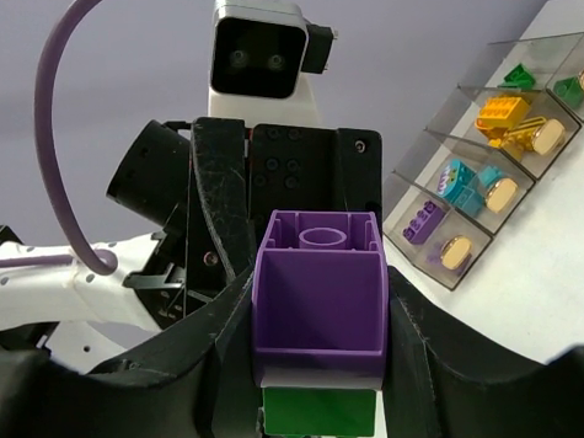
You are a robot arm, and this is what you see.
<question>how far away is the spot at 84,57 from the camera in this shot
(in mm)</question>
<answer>That's 712 mm.</answer>
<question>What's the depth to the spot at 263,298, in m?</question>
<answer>Maybe 0.118 m.</answer>
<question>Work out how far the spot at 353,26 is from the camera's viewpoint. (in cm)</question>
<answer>It's roughly 74.8 cm from the lens.</answer>
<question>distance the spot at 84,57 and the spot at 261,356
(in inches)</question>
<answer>Somewhere around 28.3 in.</answer>
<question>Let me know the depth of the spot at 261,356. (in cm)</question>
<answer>Roughly 11.5 cm from the viewpoint.</answer>
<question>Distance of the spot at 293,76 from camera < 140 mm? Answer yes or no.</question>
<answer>no</answer>
